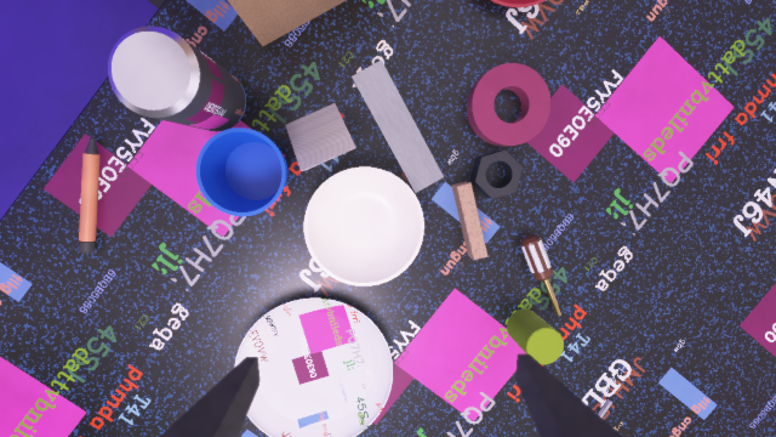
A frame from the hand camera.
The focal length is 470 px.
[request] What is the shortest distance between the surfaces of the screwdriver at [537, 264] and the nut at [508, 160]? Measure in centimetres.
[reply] 4.6 cm
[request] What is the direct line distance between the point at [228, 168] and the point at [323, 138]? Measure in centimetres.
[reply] 9.0 cm
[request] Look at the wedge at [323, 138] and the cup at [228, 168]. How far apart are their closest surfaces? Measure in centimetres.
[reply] 0.9 cm
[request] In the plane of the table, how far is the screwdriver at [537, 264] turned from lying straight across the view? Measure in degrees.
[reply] 66 deg
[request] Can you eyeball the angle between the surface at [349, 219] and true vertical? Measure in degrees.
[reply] 90 deg
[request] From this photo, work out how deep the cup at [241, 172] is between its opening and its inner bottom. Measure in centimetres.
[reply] 5.2 cm
